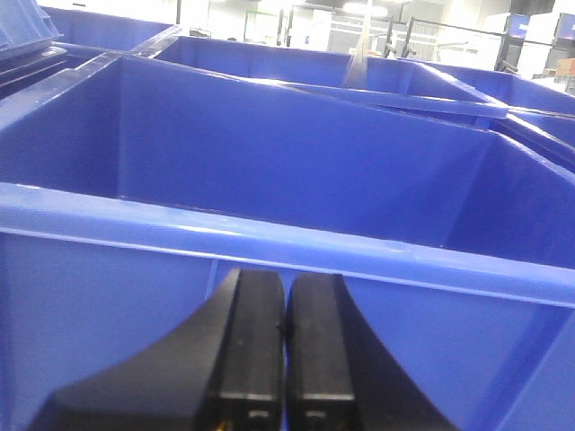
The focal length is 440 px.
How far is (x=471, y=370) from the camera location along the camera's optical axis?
26.4 cm

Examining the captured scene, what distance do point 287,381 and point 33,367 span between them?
22.6 cm

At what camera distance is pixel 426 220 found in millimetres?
570

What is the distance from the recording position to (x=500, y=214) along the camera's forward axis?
0.488 meters

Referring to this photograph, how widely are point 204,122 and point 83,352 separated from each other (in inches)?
12.87

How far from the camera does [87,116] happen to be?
382 mm

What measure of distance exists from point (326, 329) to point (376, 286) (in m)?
0.138

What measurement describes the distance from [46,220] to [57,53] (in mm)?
399

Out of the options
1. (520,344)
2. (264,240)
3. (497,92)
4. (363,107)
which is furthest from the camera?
(497,92)

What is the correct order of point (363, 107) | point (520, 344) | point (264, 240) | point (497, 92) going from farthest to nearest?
point (497, 92), point (363, 107), point (520, 344), point (264, 240)

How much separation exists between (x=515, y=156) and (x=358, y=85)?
35.6 centimetres

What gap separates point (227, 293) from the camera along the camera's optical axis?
0.335ft

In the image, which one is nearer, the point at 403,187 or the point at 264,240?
the point at 264,240

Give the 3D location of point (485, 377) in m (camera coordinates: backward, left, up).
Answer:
(-0.270, -0.126, -0.110)

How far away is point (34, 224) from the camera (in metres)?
0.195

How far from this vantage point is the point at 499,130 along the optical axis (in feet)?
1.951

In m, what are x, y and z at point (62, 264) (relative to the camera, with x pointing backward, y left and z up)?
(-0.208, 0.100, -0.032)

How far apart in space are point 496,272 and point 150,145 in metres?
0.407

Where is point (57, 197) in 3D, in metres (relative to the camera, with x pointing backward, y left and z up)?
(-0.199, 0.098, -0.001)

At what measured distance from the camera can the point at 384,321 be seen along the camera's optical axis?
0.234m

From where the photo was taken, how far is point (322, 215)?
22.11 inches

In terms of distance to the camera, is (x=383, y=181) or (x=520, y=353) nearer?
(x=520, y=353)
